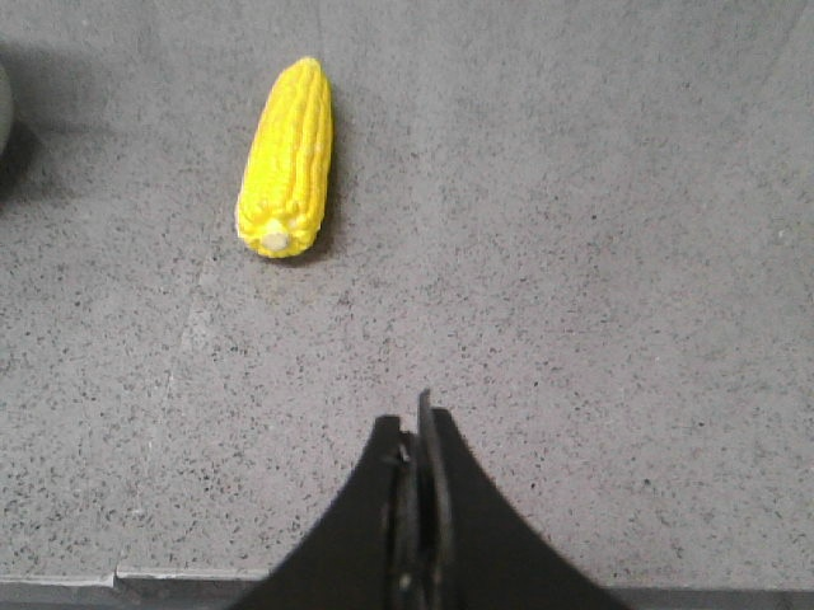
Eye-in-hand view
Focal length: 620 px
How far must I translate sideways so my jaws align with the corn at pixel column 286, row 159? left by 7.0cm
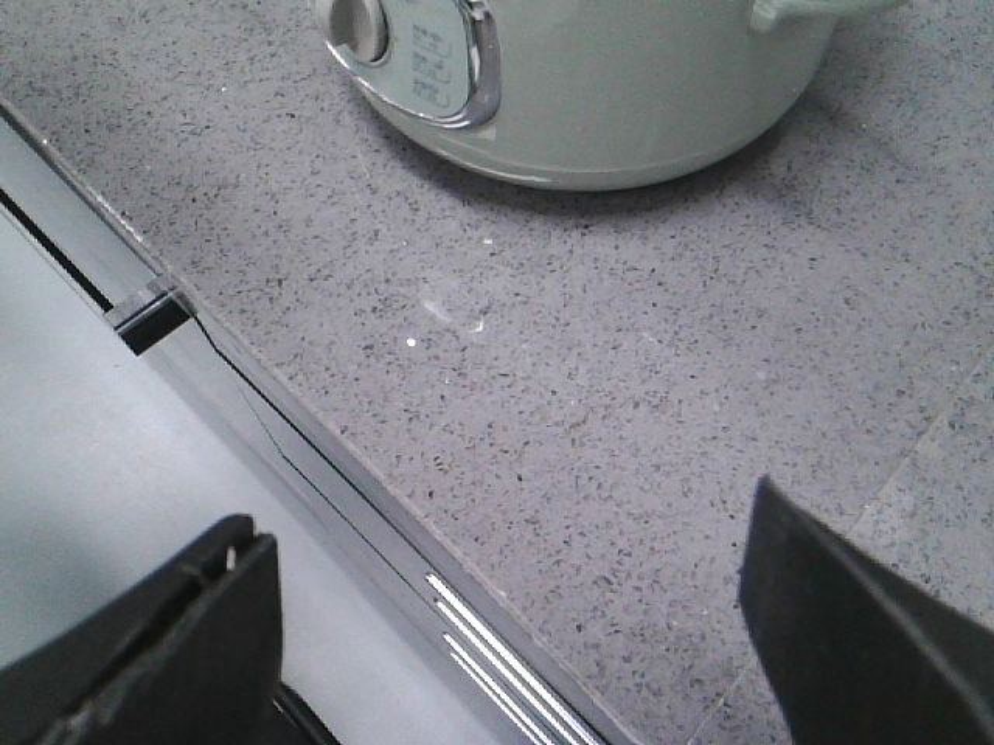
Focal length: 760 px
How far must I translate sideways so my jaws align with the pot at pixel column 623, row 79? right by 4.4cm
